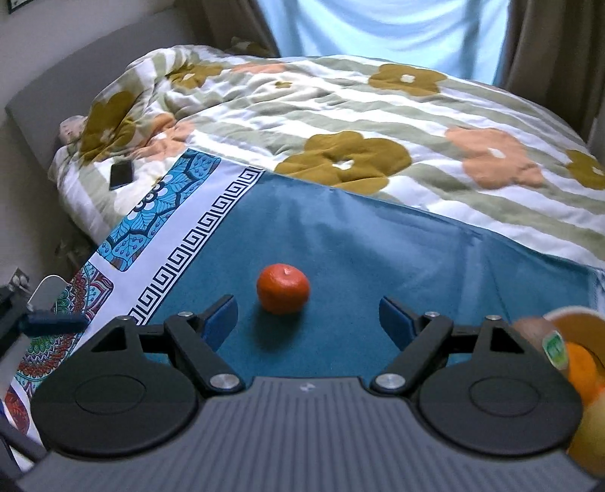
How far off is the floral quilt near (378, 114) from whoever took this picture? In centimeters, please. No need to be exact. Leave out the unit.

72

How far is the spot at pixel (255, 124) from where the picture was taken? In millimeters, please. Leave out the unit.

777

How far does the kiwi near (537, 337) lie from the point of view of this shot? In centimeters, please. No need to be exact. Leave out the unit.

10

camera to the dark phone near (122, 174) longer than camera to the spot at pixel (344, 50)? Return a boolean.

False

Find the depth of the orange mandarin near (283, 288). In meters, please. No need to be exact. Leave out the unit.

0.19

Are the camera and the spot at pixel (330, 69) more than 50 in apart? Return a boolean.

False

